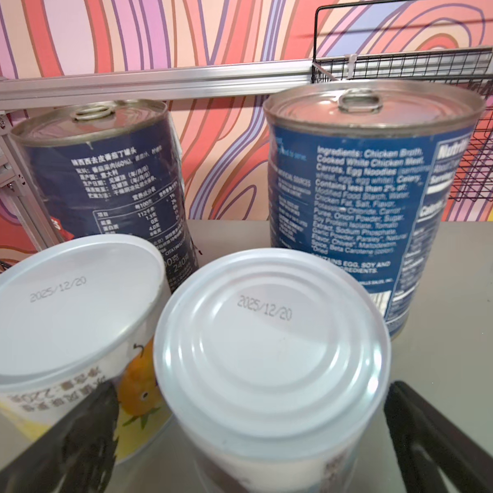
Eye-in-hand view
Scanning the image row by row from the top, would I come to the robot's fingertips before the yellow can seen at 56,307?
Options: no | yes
no
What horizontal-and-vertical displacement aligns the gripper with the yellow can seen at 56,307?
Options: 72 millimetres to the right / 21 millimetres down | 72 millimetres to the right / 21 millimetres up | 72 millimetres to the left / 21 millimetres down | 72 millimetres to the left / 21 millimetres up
72 millimetres to the left / 21 millimetres up
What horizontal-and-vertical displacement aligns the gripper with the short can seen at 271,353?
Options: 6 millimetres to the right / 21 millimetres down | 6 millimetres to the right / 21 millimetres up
6 millimetres to the right / 21 millimetres up
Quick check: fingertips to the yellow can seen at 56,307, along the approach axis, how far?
21 millimetres.
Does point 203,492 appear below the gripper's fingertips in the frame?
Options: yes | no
yes
